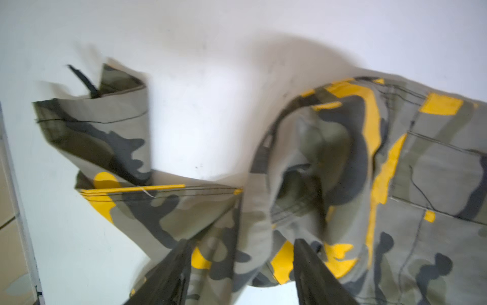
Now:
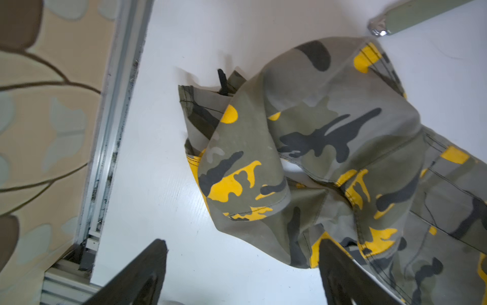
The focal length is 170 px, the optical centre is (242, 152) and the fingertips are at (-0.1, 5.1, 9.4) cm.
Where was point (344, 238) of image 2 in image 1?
[312, 243]
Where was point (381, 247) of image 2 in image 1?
[341, 269]
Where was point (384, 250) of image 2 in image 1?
[347, 272]
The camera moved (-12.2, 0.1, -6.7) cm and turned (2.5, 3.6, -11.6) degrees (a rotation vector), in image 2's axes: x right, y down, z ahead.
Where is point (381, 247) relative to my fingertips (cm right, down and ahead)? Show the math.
Same point in image 1: (341, 269)
Lens distortion: small
With the camera's turn undone = (341, 269) rotated by (-2.5, -3.6, 11.6) degrees = (304, 293)
Disparity in x = 304 - 381 = -77 px
Pixels from centre = 304 - 242 = 62 px
Depth = (focal length · move right - pixels from centre · move ahead) / disparity = (170 · (-12.2) - 62 · (-6.7)) / (-77) = (-2074 - (-415.4)) / (-77) = -1658.6 / (-77) = 21.5 cm
Right of the camera ≈ 17.6 cm
Down from the camera ≈ 11.2 cm
From the fingertips = (right, down, depth) - fingertips = (17.6, 11.2, 21.5) - (-0.1, 5.1, 9.4) = (17.7, 6.1, 12.1) cm
Would closing now pinch that exact spot? no
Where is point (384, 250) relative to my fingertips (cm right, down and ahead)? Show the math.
Same point in image 1: (347, 272)
Lens distortion: small
With the camera's turn undone = (347, 272) rotated by (-2.5, -3.6, 11.6) degrees = (310, 297)
Disparity in x = 310 - 384 = -74 px
Pixels from centre = 310 - 242 = 68 px
Depth = (focal length · move right - pixels from centre · move ahead) / disparity = (170 · (-12.2) - 68 · (-6.7)) / (-74) = (-2074 - (-455.6)) / (-74) = -1618.4 / (-74) = 21.9 cm
Right of the camera ≈ 18.4 cm
Down from the camera ≈ 11.9 cm
From the fingertips = (right, down, depth) - fingertips = (18.4, 11.9, 21.9) - (-0.1, 5.1, 9.4) = (18.5, 6.8, 12.5) cm
Would closing now pinch that exact spot? no
